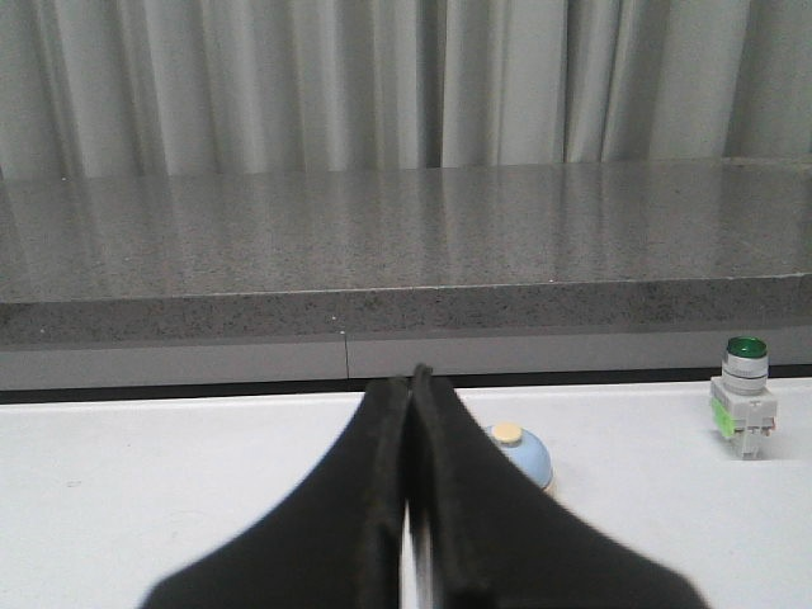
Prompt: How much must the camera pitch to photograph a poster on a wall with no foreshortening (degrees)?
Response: 21

